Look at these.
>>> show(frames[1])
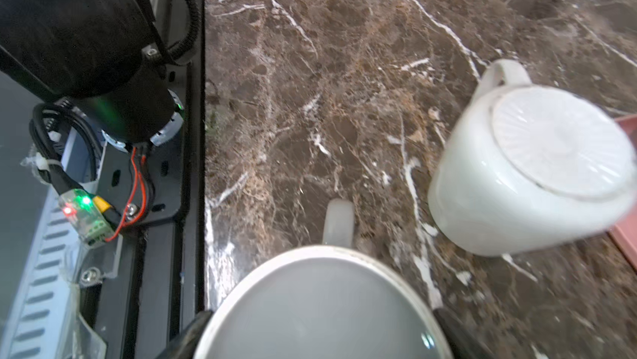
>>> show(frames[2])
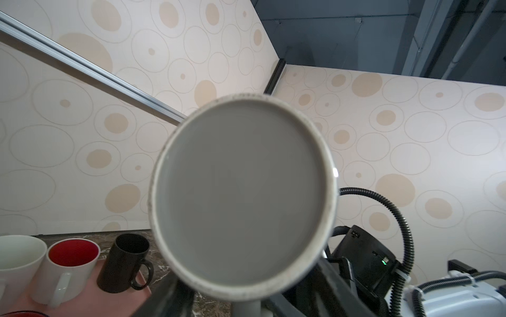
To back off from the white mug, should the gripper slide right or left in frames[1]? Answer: Left
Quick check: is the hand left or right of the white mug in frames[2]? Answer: Right
